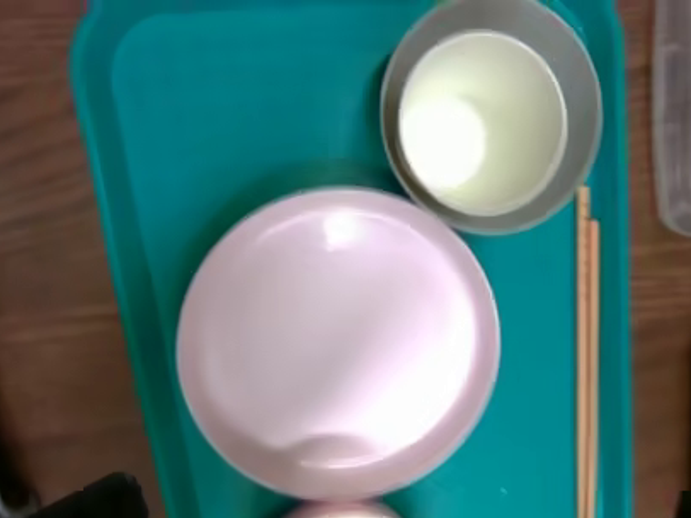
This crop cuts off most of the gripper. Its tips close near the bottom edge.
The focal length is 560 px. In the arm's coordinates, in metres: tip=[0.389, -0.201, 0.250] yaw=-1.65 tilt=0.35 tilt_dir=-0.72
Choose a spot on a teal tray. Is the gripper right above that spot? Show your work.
Teal tray: at (227, 86)
Spot straight below the gripper: (322, 295)
Gap right in the picture ~ -0.049 m
Gap up in the picture ~ 0.115 m
Picture right, in the arm's axes = (cos(yaw), sin(yaw)) = (cos(-1.65), sin(-1.65)) = (-0.079, -0.997)
Picture up, in the arm's axes = (-sin(yaw), cos(yaw)) = (0.997, -0.079)
Move = gap right * picture right + gap up * picture up = -0.049 * (-0.079, -0.997) + 0.115 * (0.997, -0.079) = (0.119, 0.040) m
Target = tip + move = (0.389, -0.201) + (0.119, 0.040) = (0.508, -0.161) m
Length of the move = sqrt(0.119**2 + 0.040**2) = 0.126 m
Lined up (within 0.02 m)? 0.126 >= 0.02, so no
